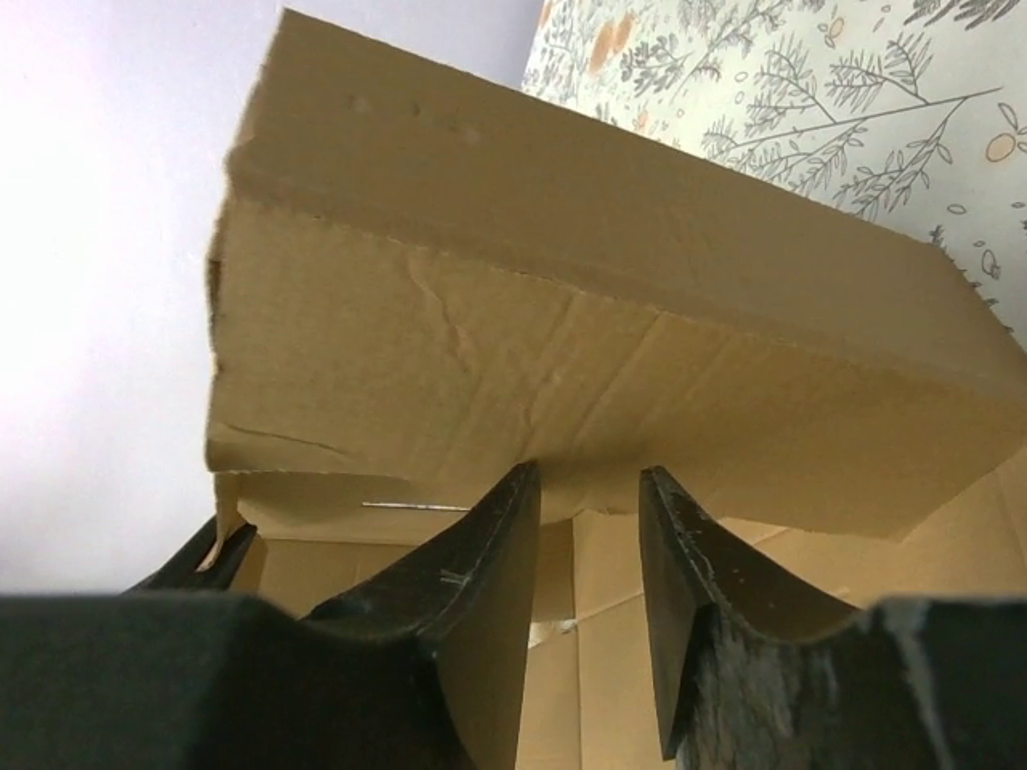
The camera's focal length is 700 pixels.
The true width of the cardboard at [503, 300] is 9.0 cm.
